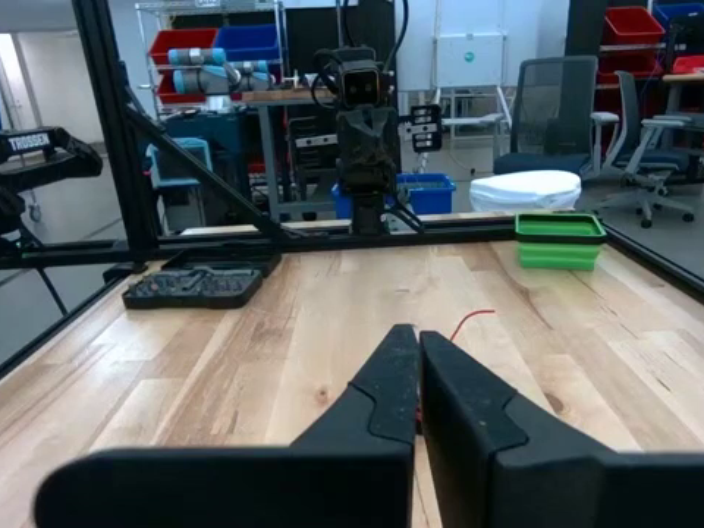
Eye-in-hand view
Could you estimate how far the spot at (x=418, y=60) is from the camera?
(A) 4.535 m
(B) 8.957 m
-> (A)
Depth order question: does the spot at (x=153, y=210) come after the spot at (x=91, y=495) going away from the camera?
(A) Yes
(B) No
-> (A)
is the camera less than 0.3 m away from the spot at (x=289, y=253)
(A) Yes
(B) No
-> (B)
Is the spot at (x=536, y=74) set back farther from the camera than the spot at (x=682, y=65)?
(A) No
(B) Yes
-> (A)
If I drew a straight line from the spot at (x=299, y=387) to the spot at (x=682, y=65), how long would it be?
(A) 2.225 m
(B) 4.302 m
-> (B)
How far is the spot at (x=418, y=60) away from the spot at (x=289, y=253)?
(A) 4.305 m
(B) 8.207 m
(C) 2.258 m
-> (A)
